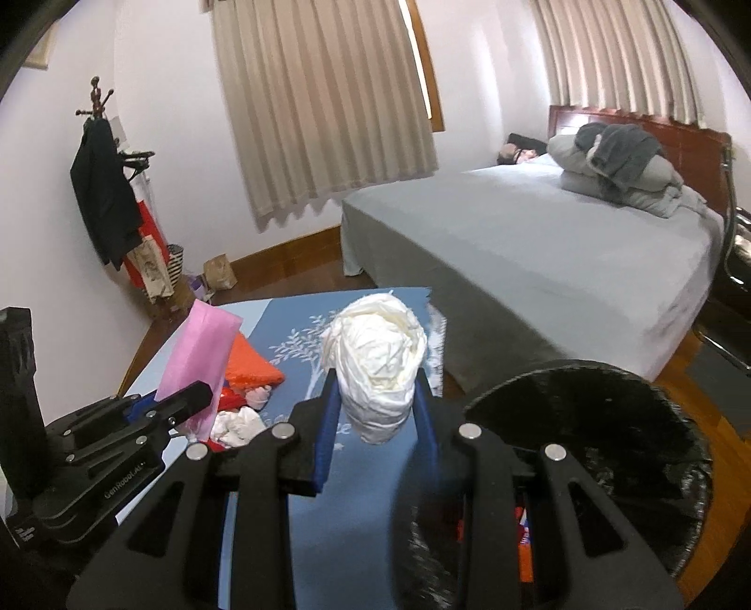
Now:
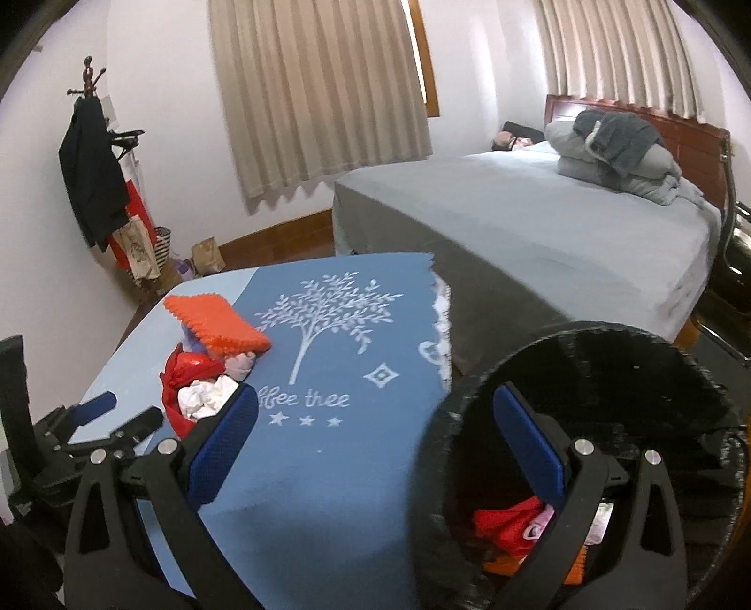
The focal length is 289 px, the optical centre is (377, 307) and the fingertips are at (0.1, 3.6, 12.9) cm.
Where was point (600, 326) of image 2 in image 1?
[573, 364]
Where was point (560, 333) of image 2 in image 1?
[534, 372]
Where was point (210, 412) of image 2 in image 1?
[234, 436]
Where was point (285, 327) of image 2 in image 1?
[296, 361]
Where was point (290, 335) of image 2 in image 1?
[301, 369]
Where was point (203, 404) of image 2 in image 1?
[228, 430]
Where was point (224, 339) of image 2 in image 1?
[245, 377]
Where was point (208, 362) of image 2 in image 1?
[232, 395]
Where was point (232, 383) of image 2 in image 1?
[252, 412]
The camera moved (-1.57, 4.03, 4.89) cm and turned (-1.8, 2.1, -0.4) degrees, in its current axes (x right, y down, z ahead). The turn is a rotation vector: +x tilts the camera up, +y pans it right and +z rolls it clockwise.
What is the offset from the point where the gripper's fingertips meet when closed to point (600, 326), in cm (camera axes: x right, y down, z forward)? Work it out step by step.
Same point in image 1: (573, 364)
Lens distortion: too large to triangulate
Depth ≈ 24.0 cm
Right of the camera ≈ 23.8 cm
Down from the camera ≈ 2.0 cm
Offset = (right, down, depth) - fingertips = (23.8, 2.0, 24.0) - (0.1, 3.6, 12.9) = (23.7, -1.6, 11.1) cm
Would the fingertips close on that exact spot? no
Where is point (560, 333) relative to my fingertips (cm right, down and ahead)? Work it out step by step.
Same point in image 1: (534, 372)
Lens distortion: too large to triangulate
Depth ≈ 24.9 cm
Right of the camera ≈ 18.5 cm
Down from the camera ≈ 2.6 cm
Offset = (right, down, depth) - fingertips = (18.5, 2.6, 24.9) - (0.1, 3.6, 12.9) = (18.4, -1.0, 12.0) cm
Would the fingertips close on that exact spot? no
